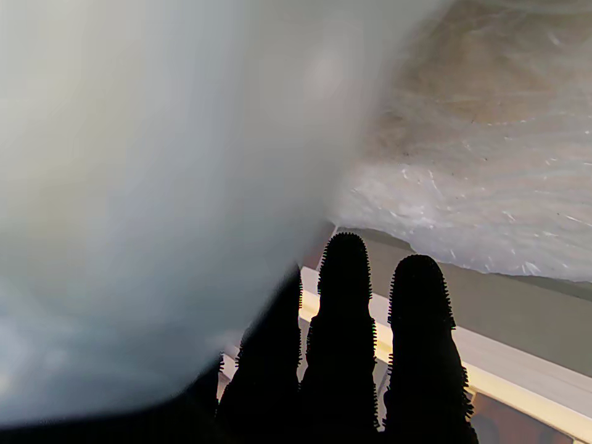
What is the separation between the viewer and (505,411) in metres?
0.327

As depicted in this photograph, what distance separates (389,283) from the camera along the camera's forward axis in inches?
17.06

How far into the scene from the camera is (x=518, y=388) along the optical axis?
0.331 metres

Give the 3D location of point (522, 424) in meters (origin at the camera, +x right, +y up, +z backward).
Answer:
(0.200, -0.181, -0.318)

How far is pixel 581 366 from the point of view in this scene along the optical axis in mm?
319

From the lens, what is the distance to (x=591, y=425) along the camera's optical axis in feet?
0.978

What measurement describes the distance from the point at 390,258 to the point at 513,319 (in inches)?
5.55

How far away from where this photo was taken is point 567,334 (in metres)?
0.333

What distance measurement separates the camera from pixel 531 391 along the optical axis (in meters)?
0.325

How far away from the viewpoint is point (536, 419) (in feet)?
1.035

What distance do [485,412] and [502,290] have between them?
0.120 metres

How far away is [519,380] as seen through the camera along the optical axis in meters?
0.332

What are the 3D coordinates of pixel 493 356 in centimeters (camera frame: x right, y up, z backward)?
(19.2, -13.2, -35.0)

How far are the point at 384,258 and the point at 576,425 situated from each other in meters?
0.229

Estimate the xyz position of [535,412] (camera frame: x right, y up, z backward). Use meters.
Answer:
(0.211, -0.169, -0.318)
